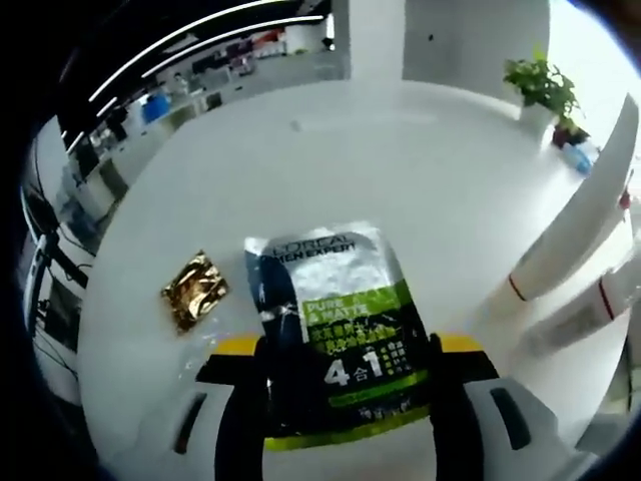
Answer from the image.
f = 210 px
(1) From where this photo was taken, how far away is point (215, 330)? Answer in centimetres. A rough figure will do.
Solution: 13 centimetres from the camera.
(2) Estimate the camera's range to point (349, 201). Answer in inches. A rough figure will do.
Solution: Close to 8 inches.
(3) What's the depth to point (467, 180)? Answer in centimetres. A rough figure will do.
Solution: 22 centimetres from the camera.
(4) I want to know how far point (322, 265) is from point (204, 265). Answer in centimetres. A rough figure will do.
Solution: About 11 centimetres.
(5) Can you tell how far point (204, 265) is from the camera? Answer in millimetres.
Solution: About 164 millimetres from the camera.
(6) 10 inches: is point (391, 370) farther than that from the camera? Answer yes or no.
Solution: No
